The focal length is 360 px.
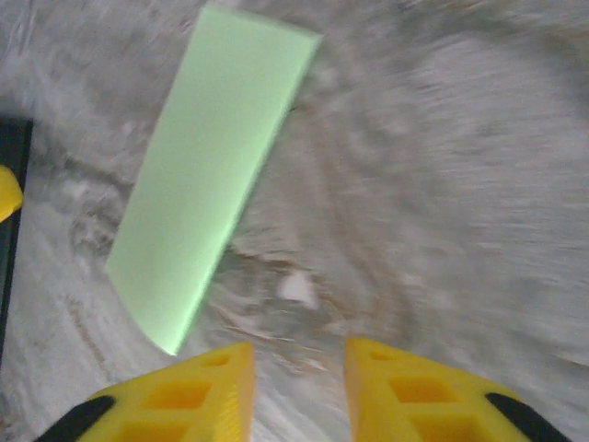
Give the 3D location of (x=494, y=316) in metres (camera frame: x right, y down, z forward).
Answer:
(0.075, 0.036, 0.135)

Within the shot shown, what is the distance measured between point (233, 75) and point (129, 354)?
7.93 inches

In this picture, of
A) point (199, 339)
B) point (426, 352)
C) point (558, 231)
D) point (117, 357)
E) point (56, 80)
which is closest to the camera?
point (558, 231)

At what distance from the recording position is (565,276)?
0.408 ft

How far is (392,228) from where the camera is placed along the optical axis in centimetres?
15.7

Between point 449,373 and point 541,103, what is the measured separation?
0.110m

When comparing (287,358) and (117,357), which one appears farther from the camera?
(117,357)

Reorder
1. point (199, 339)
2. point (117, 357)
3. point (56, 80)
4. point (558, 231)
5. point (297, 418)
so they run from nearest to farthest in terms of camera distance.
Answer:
point (558, 231) < point (297, 418) < point (199, 339) < point (117, 357) < point (56, 80)

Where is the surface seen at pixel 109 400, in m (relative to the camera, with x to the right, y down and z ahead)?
(-0.033, 0.032, 0.064)

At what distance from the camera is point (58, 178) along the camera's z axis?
31.3cm

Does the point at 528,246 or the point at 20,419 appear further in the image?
the point at 20,419

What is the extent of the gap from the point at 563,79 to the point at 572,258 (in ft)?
0.207

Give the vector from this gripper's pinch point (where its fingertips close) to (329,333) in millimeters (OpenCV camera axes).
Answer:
(15, 18, 78)

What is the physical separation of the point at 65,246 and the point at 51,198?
50mm

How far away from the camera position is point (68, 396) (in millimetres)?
295

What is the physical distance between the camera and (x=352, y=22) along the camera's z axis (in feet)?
0.555

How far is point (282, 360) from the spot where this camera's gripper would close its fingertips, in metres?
0.099

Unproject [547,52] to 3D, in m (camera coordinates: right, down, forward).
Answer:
(0.091, -0.061, 0.129)

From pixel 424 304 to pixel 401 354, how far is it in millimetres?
75

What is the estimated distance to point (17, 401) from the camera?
343mm

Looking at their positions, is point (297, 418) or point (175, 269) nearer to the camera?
point (297, 418)

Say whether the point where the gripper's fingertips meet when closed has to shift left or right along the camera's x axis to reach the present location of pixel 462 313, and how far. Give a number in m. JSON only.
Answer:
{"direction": "right", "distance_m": 0.065}

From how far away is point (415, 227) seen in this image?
152 mm

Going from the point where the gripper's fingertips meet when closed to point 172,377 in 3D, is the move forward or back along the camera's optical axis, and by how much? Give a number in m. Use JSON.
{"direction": "back", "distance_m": 0.021}

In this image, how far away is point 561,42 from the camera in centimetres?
12.7

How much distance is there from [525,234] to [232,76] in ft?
0.555

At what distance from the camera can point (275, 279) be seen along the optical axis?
0.619 feet
